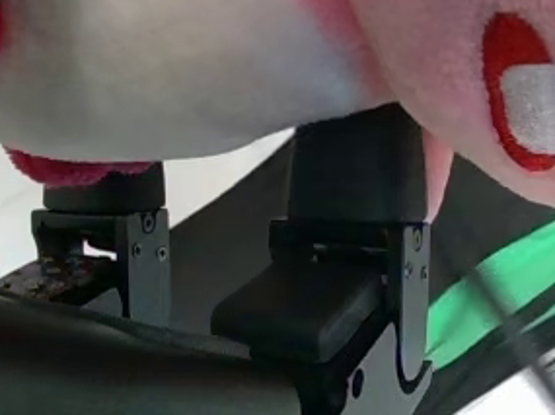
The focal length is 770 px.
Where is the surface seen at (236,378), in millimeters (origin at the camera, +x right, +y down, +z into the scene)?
(-4, 18, 80)

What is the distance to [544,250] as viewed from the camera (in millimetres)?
836

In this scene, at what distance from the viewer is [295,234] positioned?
5.30 inches

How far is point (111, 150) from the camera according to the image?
0.316 feet

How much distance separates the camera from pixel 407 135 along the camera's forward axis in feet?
0.429

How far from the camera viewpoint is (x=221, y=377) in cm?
7.8

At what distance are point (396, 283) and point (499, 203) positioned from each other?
65.3cm

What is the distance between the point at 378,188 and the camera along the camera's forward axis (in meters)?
0.129

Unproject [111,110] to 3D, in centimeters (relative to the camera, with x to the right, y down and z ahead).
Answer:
(-1.9, -1.1, 9.1)

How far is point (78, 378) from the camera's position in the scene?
0.216 ft

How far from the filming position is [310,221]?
0.133 meters

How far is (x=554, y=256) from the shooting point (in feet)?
2.849

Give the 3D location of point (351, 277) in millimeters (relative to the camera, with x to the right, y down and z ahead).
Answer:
(12, 11, 123)
